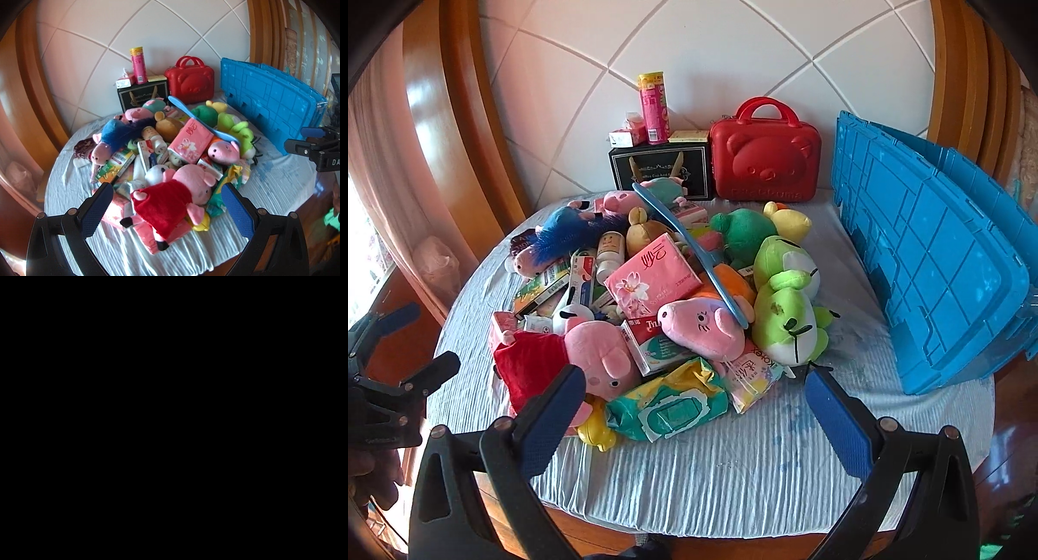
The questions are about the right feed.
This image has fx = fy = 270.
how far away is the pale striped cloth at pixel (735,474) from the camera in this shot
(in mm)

approximately 287 mm

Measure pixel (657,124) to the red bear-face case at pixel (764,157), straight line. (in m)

approximately 0.288 m

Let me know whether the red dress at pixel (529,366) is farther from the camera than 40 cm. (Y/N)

N

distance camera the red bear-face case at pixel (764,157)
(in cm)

approximately 58.2 cm

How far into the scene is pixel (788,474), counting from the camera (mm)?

approximately 276 mm

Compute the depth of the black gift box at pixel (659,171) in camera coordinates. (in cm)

approximately 67.7 cm

